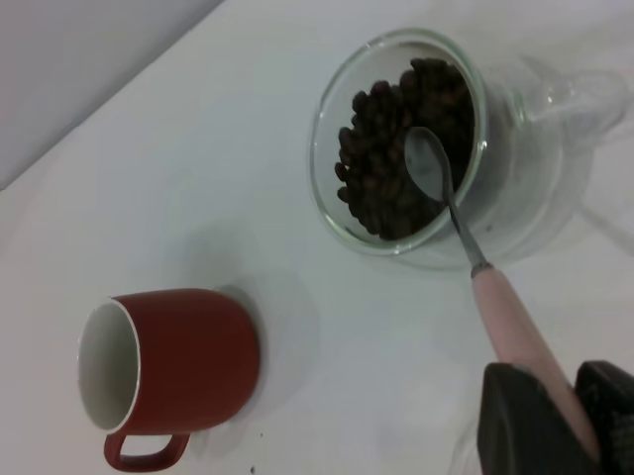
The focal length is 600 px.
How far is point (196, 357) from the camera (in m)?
0.353
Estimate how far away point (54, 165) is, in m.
0.641
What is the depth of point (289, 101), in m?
0.394
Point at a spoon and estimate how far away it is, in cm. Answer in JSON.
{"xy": [518, 343], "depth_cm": 12.9}
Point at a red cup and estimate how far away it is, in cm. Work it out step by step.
Position in the image: (168, 358)
Endpoints: (79, 390), (258, 368)
Size in pixels = √((258 − 79)² + (390 − 368)²) = 180 px
Actual size ≈ 11.0 cm
Depth = focal length × actual size / size in pixels = 600 × 11.0 / 180 = 36.7 cm
